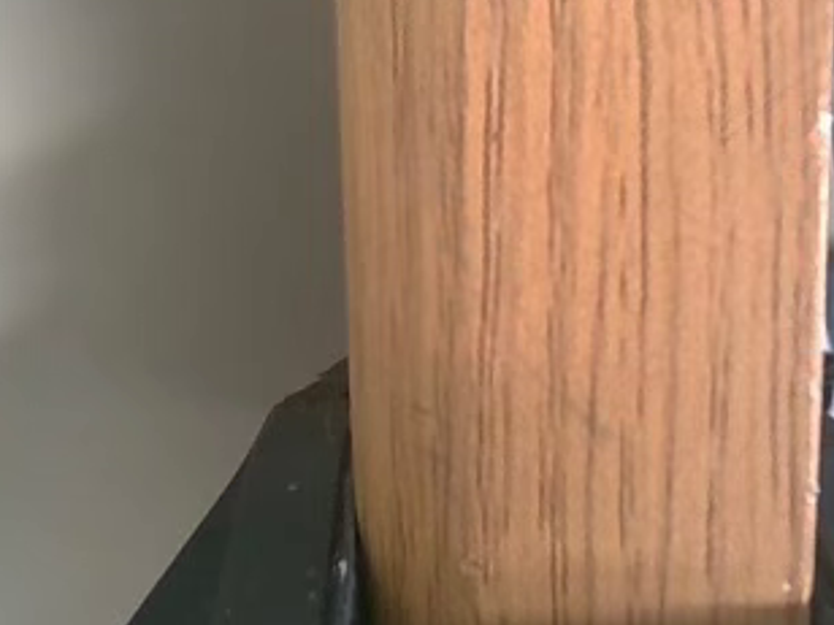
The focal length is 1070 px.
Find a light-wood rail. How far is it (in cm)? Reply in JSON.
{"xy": [586, 201], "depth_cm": 6.0}
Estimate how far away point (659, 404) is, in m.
0.061
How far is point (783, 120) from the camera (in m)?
0.061
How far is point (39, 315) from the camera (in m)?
0.119
